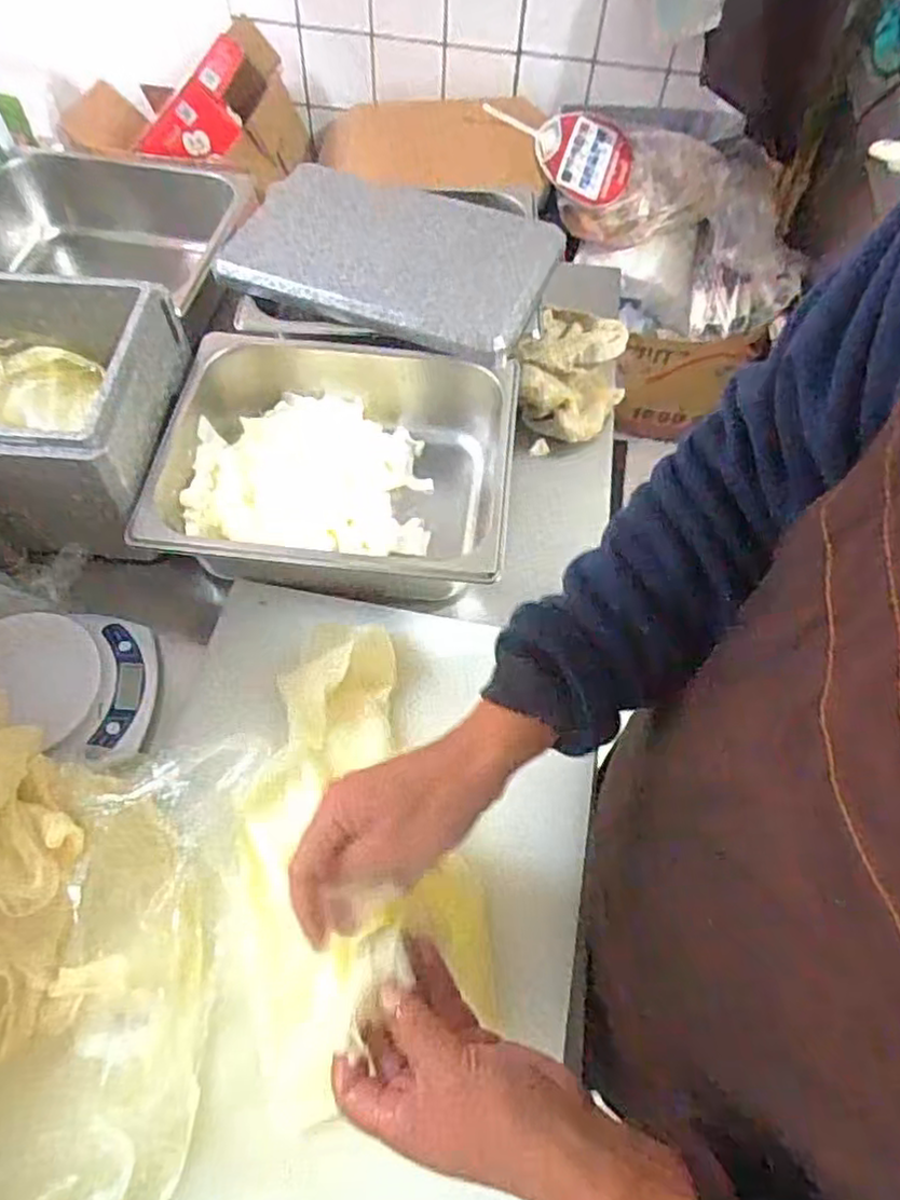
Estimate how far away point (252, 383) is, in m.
0.687
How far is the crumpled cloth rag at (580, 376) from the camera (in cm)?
84.4
